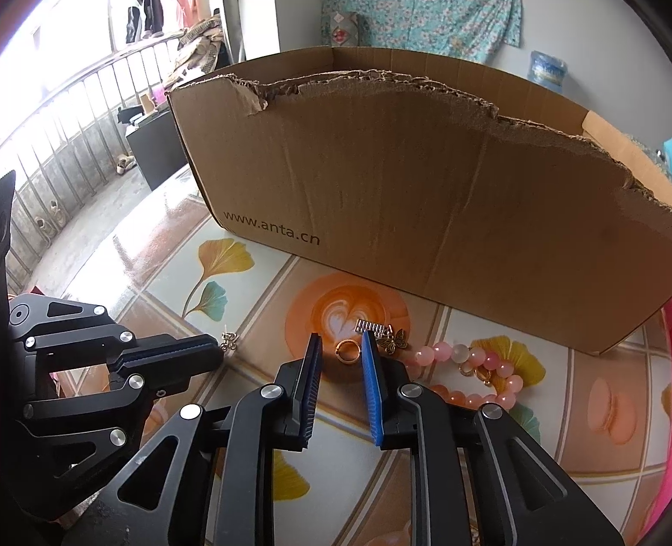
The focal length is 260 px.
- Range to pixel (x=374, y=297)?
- 0.179 meters
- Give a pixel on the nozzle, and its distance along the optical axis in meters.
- I can't find the nozzle in this picture.
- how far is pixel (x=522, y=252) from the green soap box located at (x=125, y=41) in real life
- This image doesn't seem to have a green soap box in it.
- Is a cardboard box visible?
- Yep
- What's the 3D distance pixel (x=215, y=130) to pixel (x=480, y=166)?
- 0.140 meters
